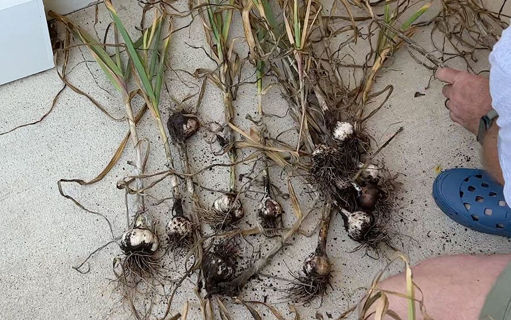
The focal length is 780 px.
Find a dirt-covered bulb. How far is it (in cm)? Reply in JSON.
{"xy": [139, 238], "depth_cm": 122.3}
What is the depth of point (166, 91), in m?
1.417
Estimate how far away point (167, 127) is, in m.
1.382
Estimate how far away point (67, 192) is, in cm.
131.1
